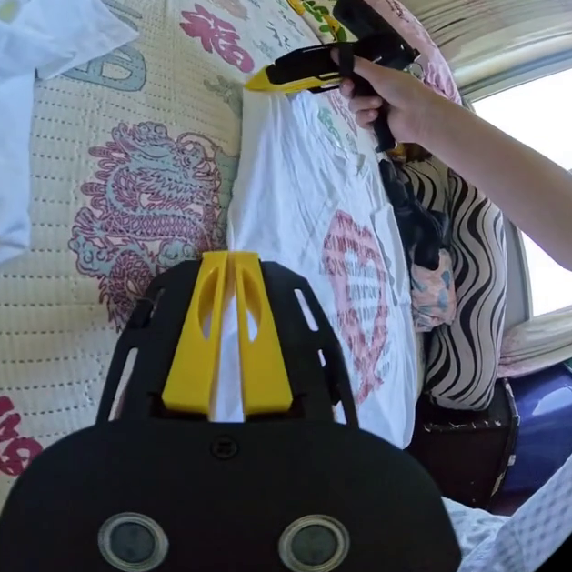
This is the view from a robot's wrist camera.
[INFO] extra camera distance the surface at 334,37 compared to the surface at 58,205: 0.694 m
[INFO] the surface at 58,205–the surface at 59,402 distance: 0.117 m
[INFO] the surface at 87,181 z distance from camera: 0.119 m
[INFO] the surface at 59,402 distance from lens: 0.098 m
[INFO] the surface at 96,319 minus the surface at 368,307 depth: -0.318 m
